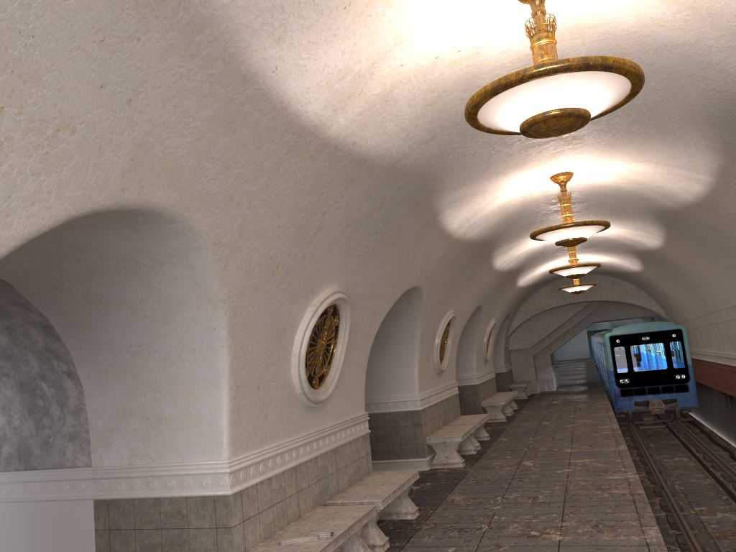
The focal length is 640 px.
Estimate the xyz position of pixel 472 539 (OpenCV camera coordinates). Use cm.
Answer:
(105, 264, 638)

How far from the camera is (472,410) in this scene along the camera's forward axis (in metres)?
16.2

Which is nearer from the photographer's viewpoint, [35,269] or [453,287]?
[35,269]

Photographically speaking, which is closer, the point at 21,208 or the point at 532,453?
the point at 21,208

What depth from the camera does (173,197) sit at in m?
3.69

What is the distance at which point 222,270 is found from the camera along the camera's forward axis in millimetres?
4486

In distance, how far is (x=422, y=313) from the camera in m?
10.2

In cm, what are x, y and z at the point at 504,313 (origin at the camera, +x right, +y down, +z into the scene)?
(417, 113, 1942)

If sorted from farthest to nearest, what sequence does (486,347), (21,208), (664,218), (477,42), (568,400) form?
(568,400) > (486,347) > (664,218) > (477,42) > (21,208)

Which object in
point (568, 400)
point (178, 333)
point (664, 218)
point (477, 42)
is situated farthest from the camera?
point (568, 400)

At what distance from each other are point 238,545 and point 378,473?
3.11m

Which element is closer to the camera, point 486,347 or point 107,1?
point 107,1

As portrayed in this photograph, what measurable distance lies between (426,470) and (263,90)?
807 centimetres

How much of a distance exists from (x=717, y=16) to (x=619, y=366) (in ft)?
50.6

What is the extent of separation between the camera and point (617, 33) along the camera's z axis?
4491 millimetres

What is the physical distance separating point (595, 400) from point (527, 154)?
1362 centimetres

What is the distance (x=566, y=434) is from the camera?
12.8 m

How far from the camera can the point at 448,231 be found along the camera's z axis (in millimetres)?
8683

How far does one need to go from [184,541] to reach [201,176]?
9.61 feet

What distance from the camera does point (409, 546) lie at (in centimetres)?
636

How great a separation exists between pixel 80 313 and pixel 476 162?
13.8ft

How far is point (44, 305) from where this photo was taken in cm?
495

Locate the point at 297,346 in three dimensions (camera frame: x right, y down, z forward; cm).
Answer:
(-66, 65, 594)
